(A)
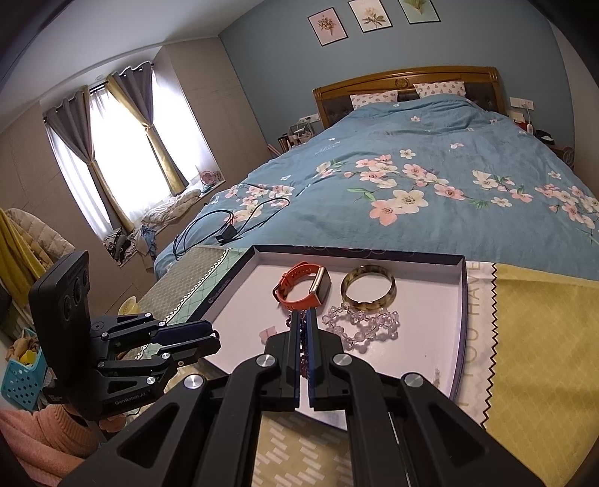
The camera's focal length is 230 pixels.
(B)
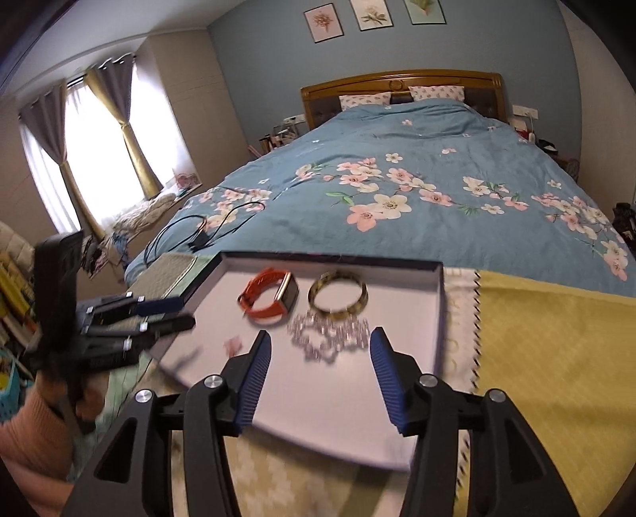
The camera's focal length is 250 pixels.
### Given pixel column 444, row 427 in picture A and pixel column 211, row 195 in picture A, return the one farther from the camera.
I think pixel column 211, row 195 in picture A.

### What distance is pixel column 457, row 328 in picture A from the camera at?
I'd estimate 17 cm.

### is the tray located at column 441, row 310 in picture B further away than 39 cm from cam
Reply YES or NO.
NO.

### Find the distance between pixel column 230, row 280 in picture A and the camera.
That's 33 cm.

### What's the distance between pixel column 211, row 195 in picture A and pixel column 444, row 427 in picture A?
approx 256 cm

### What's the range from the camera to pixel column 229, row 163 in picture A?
About 238 cm.

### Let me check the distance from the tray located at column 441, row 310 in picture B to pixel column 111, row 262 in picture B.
Roughly 223 cm.

